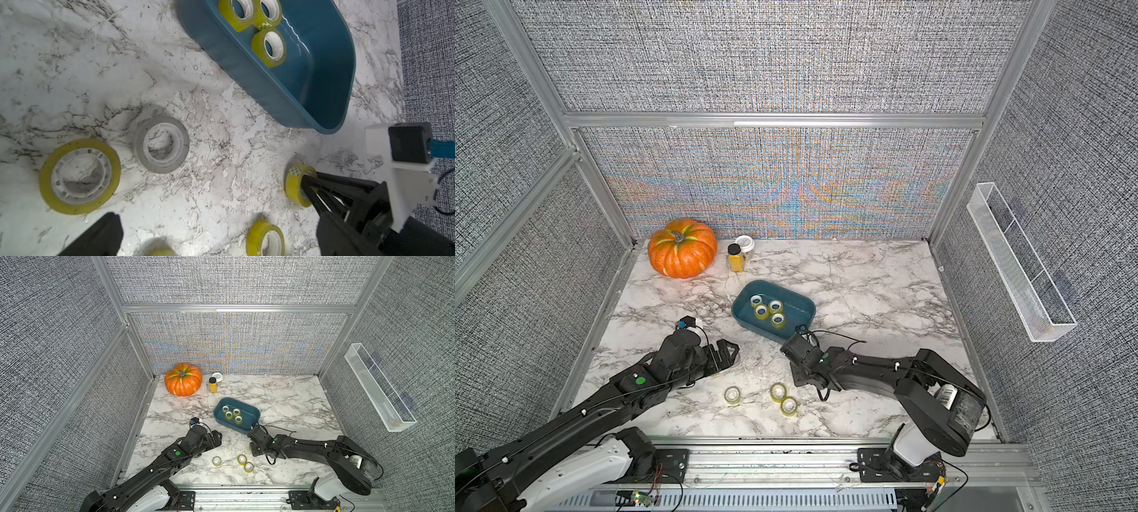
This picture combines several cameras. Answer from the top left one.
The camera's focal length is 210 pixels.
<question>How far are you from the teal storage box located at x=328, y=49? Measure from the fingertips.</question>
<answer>28.7cm</answer>
